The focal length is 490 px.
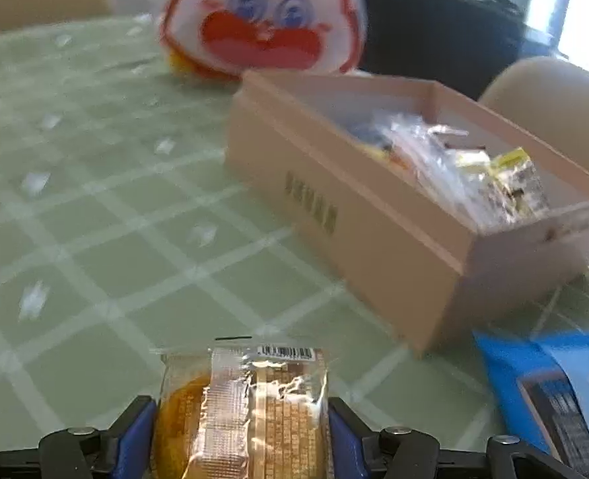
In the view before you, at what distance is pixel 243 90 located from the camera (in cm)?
31.4

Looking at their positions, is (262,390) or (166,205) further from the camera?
(166,205)

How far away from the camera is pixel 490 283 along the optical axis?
8.68 inches

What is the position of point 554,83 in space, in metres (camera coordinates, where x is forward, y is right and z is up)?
(0.744, 0.454, 0.276)

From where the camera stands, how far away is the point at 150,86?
455 millimetres

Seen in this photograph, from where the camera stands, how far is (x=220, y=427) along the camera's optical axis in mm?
112

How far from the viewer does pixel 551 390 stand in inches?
7.10

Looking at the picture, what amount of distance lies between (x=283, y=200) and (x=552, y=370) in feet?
0.579

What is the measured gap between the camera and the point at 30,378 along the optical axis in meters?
0.165

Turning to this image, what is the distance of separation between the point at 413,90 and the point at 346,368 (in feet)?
0.942

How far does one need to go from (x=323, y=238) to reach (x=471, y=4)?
2.006 meters

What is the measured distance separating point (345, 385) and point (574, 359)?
0.110m

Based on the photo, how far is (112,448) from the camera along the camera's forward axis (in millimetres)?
91

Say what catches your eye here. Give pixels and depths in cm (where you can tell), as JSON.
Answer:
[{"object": "clear-wrapped golden cake", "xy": [240, 441]}, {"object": "pink box", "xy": [366, 222], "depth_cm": 24.0}]

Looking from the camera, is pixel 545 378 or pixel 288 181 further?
pixel 288 181

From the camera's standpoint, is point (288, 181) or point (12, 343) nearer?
point (12, 343)

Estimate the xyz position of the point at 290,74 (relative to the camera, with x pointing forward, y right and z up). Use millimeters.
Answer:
(328, -1, 114)

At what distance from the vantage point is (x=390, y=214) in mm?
224
